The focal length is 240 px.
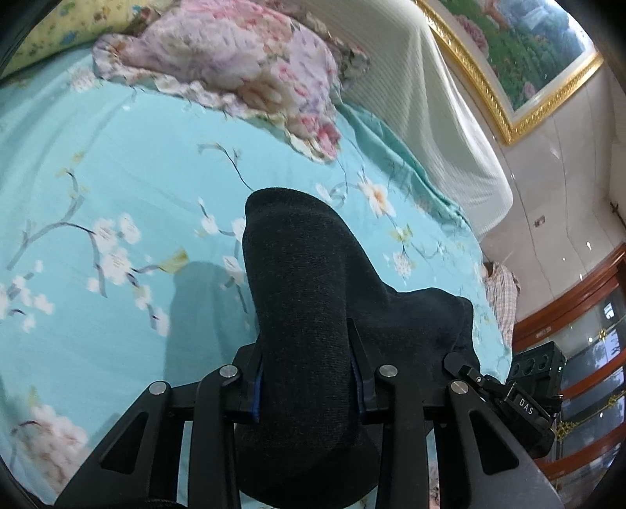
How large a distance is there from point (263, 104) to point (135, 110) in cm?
19.4

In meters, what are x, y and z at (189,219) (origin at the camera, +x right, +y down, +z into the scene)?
(-0.102, -0.037, 0.188)

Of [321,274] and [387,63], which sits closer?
[321,274]

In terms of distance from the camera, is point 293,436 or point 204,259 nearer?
point 293,436

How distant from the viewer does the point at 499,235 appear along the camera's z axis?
1169 mm

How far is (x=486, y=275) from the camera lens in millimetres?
1282

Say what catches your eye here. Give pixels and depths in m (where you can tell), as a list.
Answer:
- black fleecy pants (301, 313): 0.094 m
- turquoise floral bedsheet (98, 165)

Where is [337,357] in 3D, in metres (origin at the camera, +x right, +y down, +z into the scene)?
(0.012, 0.037, 0.090)

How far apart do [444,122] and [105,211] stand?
0.72 meters

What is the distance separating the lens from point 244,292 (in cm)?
19.2

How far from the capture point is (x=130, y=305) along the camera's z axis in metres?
0.13

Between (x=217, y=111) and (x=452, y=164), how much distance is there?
671 millimetres

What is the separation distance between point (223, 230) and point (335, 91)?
15.74 inches

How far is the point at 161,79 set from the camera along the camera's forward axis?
0.21 m

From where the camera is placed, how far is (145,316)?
0.429 ft

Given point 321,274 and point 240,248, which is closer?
point 321,274

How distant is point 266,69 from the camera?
0.28 m

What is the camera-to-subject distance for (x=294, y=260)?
0.344ft
